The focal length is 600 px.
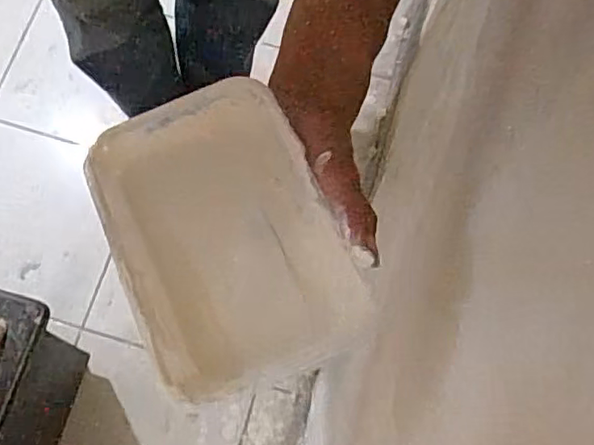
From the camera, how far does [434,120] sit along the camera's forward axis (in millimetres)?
601

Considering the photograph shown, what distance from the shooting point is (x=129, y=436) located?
0.890 meters

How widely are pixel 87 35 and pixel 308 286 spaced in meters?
0.518

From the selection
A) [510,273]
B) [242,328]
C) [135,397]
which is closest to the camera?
[510,273]

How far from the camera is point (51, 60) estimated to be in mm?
1048

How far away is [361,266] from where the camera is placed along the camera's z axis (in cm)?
30.5

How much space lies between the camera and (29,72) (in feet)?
3.426

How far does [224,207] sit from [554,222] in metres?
0.177

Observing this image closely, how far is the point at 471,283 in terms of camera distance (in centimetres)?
34.2

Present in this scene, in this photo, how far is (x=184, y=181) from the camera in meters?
0.352

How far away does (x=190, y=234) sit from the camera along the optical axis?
0.347 m

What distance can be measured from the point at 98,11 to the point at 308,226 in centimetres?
47.6

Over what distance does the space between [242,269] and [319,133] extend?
90 millimetres

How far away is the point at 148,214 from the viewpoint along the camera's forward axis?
34.3 cm

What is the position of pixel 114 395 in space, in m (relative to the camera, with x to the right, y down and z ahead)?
(-0.278, 0.263, 0.901)

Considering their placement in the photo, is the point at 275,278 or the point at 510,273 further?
the point at 275,278

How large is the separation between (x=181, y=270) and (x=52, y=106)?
0.821 meters

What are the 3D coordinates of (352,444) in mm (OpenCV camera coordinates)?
(47, 190, 516)

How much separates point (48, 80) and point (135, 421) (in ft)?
1.980

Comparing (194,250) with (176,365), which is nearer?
(176,365)

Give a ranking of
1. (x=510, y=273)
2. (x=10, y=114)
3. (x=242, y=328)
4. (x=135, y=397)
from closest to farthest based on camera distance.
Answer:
1. (x=510, y=273)
2. (x=242, y=328)
3. (x=135, y=397)
4. (x=10, y=114)

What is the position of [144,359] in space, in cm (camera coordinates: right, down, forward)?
(-23.6, 21.3, 91.8)
